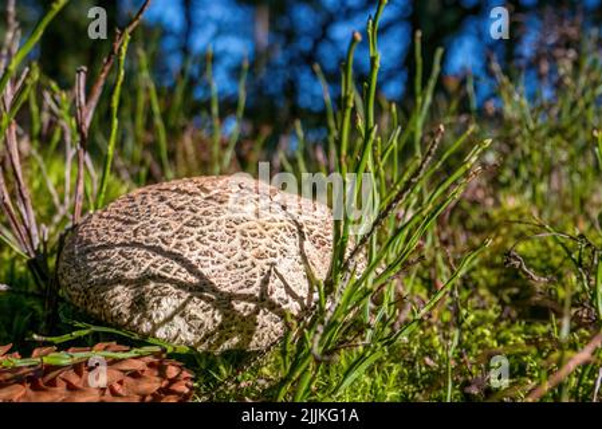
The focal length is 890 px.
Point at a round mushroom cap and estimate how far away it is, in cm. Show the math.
Position in the image: (200, 262)
Edges: (58, 270), (329, 254)
Span in the image = sqrt((329 - 58)**2 + (270 - 254)**2) = 271 px
Actual span ~ 10.2 cm
Distance from the camera = focal length * actual span / span in the image = 890 * 10.2 / 271 = 33.5 cm
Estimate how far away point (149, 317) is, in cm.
32.8
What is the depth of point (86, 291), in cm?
33.8
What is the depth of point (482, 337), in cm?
41.8
